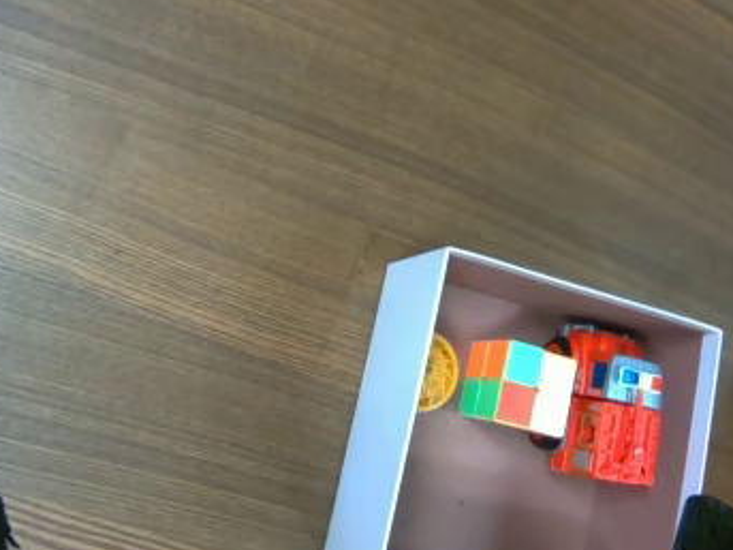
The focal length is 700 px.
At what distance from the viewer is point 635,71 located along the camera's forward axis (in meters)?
0.536

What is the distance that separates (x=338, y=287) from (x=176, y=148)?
0.132 meters

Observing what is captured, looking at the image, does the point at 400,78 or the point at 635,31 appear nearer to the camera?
the point at 400,78

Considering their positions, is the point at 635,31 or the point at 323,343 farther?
the point at 635,31

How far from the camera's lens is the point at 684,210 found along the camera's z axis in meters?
0.537

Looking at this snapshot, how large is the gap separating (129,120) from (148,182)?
0.039 m

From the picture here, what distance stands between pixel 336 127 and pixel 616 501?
1.016ft

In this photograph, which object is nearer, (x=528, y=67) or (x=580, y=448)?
(x=580, y=448)

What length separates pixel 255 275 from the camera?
16.88 inches

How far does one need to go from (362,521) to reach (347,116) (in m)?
0.252

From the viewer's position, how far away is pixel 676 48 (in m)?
0.550

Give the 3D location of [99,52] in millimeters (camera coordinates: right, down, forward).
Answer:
(-161, -134, 413)

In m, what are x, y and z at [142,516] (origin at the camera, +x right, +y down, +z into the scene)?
(-0.130, 0.139, 0.394)

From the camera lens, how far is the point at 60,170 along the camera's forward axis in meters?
0.399

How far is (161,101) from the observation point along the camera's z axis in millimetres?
421

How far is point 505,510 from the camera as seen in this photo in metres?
0.465

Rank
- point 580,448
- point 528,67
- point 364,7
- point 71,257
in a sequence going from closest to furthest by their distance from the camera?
point 71,257
point 580,448
point 364,7
point 528,67

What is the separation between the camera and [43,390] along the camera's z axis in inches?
15.12

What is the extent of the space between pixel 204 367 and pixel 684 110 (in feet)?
1.355

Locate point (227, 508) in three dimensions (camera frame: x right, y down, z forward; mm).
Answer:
(-83, 139, 409)

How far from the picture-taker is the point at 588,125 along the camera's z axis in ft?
1.698

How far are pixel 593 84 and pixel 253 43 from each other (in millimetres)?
254

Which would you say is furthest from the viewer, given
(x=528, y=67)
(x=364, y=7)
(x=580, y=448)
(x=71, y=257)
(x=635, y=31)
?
(x=635, y=31)
